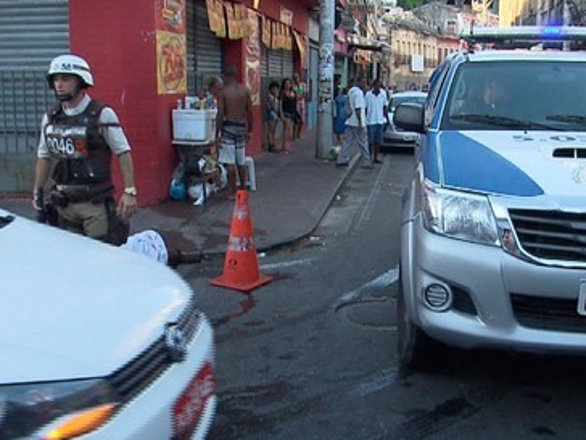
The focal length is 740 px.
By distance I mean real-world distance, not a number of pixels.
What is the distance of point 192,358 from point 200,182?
24.2ft

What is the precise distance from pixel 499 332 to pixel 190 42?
943 cm

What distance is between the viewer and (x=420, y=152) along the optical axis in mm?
5071

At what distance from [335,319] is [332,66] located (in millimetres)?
10967

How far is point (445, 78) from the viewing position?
5.44 metres

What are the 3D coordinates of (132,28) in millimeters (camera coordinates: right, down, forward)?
(-1988, -2376, 9103)

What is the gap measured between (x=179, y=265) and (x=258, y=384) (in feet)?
10.5

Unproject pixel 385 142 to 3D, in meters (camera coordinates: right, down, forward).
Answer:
(2.29, -1.92, 18.57)

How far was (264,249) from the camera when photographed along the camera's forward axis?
7.85 meters

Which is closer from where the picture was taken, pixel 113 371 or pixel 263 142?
pixel 113 371

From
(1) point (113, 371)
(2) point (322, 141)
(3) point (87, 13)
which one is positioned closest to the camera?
(1) point (113, 371)

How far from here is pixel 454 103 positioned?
4.99 meters

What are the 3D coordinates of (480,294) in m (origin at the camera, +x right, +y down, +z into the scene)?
(0.89, 0.35, 3.59)

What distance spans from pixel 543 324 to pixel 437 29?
248 ft

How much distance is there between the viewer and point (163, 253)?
4.99m

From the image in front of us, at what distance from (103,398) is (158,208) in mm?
7418

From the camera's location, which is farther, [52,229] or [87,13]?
[87,13]

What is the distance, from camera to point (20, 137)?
9.74 m

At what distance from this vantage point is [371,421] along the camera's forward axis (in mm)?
3875

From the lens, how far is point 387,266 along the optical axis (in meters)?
7.16

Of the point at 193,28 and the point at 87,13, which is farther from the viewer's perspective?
the point at 193,28

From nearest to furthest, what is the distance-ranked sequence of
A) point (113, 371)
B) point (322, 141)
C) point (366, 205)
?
1. point (113, 371)
2. point (366, 205)
3. point (322, 141)

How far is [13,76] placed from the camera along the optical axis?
9522 mm
